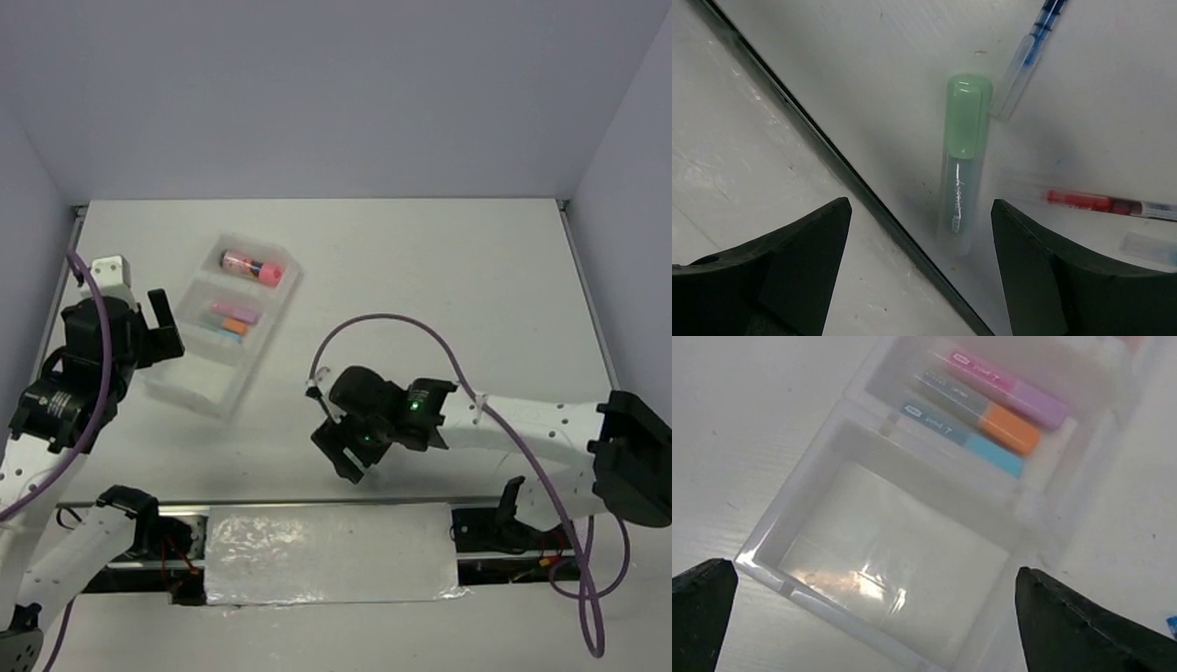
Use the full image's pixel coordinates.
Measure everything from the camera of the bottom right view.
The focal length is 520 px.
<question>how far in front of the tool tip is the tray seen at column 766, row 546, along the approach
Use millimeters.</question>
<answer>98mm.</answer>
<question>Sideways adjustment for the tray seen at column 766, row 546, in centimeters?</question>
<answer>Left 6.8cm.</answer>
